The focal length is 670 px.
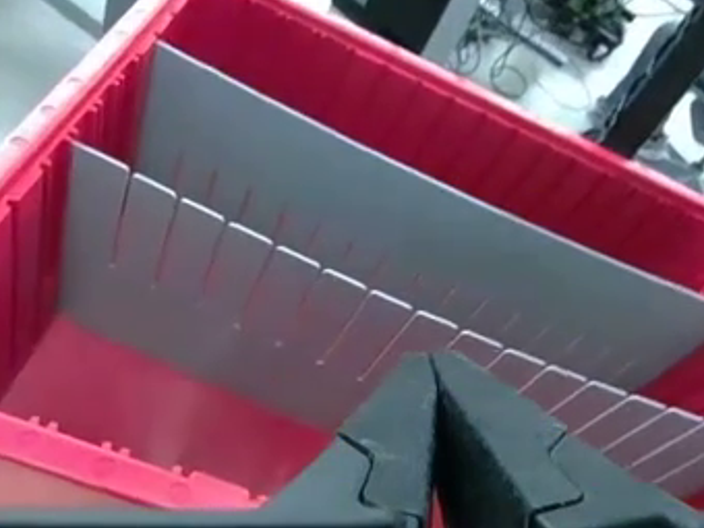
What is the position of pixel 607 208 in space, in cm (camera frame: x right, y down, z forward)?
(20.3, -4.4, 52.5)

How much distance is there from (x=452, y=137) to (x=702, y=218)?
206 millimetres

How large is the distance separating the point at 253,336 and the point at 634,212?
1.017 ft

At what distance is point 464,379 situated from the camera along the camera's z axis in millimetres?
90

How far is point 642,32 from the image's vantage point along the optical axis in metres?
3.068

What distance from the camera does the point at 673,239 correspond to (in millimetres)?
526

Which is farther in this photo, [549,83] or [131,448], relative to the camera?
[549,83]

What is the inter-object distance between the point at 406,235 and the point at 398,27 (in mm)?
2173

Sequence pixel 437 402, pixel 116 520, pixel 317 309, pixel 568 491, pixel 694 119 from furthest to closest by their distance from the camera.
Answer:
pixel 694 119, pixel 317 309, pixel 437 402, pixel 568 491, pixel 116 520

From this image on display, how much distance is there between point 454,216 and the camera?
0.455 m

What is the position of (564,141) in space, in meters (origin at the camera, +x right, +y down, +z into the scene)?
(0.160, -0.092, 0.499)

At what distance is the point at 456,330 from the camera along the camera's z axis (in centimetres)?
41.6

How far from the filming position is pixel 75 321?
0.513 meters

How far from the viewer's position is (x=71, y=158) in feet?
1.269

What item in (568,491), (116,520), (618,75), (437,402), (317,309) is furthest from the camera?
(618,75)

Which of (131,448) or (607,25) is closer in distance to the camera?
(131,448)

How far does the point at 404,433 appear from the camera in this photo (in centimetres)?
7.3

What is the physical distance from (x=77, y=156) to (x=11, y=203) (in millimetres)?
52

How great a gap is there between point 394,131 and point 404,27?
208.3 centimetres

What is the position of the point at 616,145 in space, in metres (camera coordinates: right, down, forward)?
(0.279, -0.125, 0.698)

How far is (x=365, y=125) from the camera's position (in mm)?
521

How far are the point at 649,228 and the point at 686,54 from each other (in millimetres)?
210

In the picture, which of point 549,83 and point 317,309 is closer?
point 317,309
